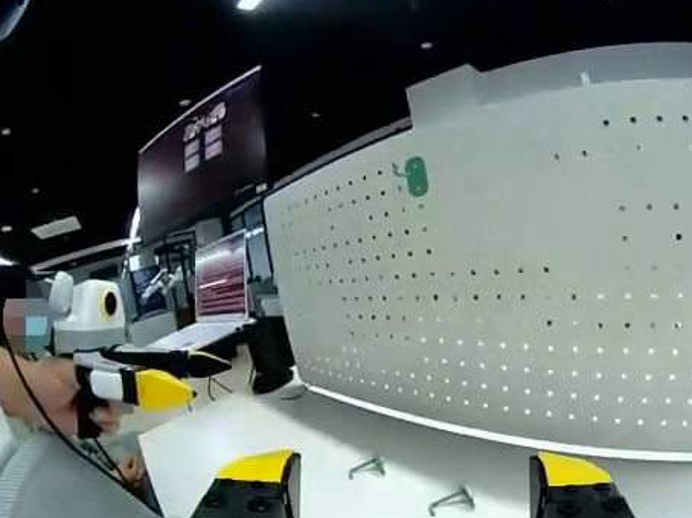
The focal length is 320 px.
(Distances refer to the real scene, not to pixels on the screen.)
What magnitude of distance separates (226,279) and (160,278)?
4.141m

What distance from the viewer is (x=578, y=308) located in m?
0.231

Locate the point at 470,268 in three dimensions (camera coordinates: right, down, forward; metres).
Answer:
(0.126, 0.008, 0.312)

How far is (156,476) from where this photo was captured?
0.340 meters

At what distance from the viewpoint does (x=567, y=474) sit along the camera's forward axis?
0.062 m

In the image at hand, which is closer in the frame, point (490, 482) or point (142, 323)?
point (490, 482)

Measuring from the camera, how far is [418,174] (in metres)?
0.342

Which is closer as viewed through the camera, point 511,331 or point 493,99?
point 511,331

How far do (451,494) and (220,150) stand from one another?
86.1 cm

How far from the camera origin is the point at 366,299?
430 millimetres

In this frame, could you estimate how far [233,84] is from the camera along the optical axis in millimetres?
749

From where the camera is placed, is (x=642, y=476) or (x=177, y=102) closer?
(x=642, y=476)

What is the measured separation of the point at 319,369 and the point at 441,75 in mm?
3050

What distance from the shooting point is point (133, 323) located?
133.79 inches

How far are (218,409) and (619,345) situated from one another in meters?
0.667

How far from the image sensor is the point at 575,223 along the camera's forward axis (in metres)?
0.226

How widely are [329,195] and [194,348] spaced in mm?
499

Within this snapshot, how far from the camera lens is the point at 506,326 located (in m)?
0.288

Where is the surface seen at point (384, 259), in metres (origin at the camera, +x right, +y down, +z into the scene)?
(0.048, 0.001, 0.396)

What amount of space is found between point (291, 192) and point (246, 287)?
0.389m

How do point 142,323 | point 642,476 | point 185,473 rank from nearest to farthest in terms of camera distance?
point 642,476 → point 185,473 → point 142,323

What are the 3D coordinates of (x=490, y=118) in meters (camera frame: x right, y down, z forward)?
(0.131, -0.143, 0.271)

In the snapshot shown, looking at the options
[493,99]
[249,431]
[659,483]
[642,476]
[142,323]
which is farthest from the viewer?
[142,323]
